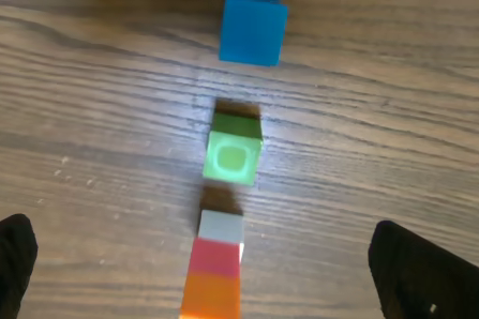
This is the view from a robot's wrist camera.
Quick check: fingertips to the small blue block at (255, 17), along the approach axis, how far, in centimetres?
7.7 cm along the approach axis.
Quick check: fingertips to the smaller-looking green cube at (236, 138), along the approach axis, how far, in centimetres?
7.2 cm along the approach axis.
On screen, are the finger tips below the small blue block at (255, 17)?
Yes.
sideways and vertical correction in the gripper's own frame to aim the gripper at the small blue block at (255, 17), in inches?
It's 0.8 in to the right and 1.8 in up in the gripper's frame.
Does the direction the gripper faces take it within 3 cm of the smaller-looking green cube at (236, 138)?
yes
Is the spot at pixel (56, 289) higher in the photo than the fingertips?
No.
